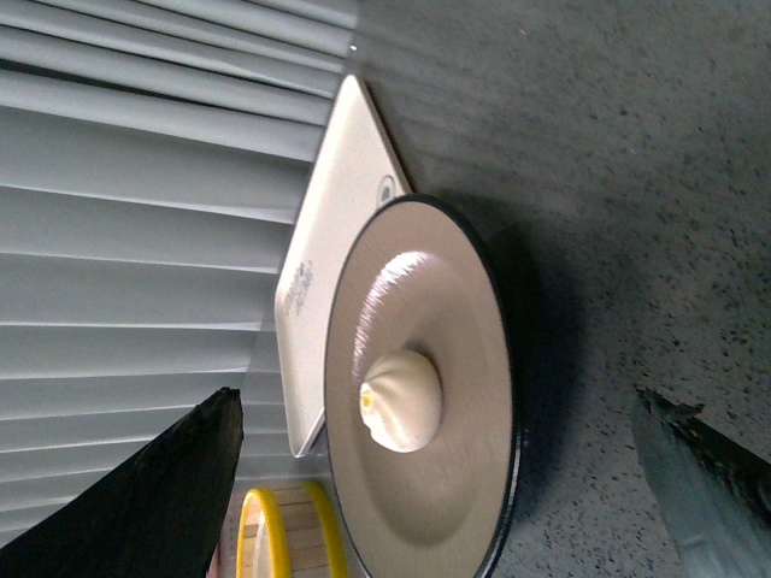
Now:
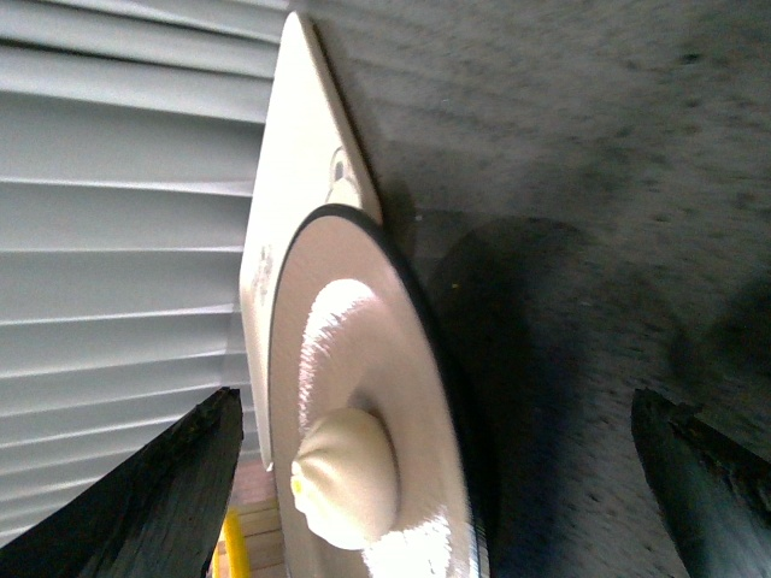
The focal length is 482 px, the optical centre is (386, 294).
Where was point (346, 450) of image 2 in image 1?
[407, 372]
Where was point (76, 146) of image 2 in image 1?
[151, 171]
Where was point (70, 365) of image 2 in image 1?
[103, 371]
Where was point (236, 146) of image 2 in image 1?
[279, 179]
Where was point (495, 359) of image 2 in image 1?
[512, 310]
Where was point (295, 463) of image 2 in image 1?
[365, 384]
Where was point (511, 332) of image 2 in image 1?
[524, 289]
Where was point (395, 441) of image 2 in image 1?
[439, 371]
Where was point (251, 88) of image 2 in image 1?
[302, 131]
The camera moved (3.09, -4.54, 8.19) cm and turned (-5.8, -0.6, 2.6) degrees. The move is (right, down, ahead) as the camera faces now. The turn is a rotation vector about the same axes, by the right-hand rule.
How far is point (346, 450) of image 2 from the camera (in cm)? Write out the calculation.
Same point in image 1: (407, 372)
Lens distortion: small
With the camera's turn undone = (407, 372) rotated by (5.8, 0.6, -2.6) degrees = (414, 321)
Shift in y = 321 − 450 = -129 px
Pixels from centre = 321 − 294 = 27 px
Depth = (focal length × move down − pixels from centre × move ahead) ÷ shift = (482 × (-4.54) − 27 × 8.19) ÷ (-129) = (-2188.28 − 221.13) ÷ (-129) = -2409.41 ÷ (-129) = 18.7 cm
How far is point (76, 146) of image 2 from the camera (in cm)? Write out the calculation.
Same point in image 1: (151, 171)
Lens distortion: small
With the camera's turn undone = (151, 171) rotated by (5.8, 0.6, -2.6) degrees = (144, 129)
Shift in x = 144 − 76 = 68 px
Pixels from centre = 144 − 386 = -242 px
Depth = (focal length × move right − pixels from centre × move ahead) ÷ shift = (482 × 3.09 − (-242) × 8.19) ÷ 68 = (1489.38 − (-1981.98)) ÷ 68 = 3471.36 ÷ 68 = 51.0 cm
